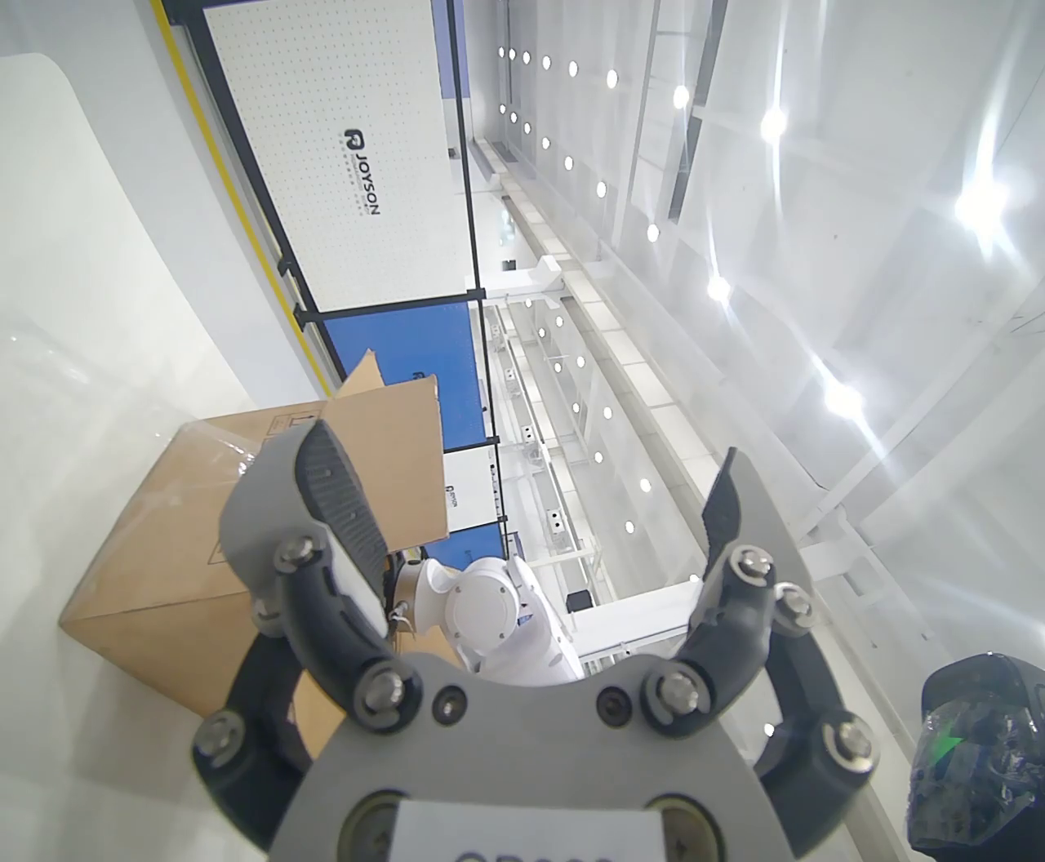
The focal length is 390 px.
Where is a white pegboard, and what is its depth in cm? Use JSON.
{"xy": [310, 70], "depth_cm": 162.2}
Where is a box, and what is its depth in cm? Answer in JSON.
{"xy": [161, 606], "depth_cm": 24.9}
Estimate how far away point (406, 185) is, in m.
2.073
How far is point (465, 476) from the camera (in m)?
3.940
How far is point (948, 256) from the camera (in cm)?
205.3
